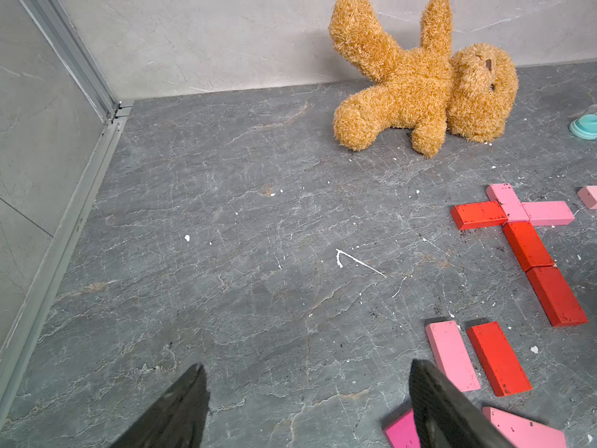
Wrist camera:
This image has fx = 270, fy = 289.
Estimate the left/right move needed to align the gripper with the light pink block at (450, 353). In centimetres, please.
14.0 to the right
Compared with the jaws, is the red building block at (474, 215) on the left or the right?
right
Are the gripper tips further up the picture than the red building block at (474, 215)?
no
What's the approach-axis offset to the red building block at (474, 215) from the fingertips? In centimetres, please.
25.9
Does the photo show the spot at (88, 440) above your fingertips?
no
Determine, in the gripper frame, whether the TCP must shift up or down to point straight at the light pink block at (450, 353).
down
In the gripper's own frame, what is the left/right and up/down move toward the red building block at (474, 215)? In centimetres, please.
21.7 to the right and 5.5 down
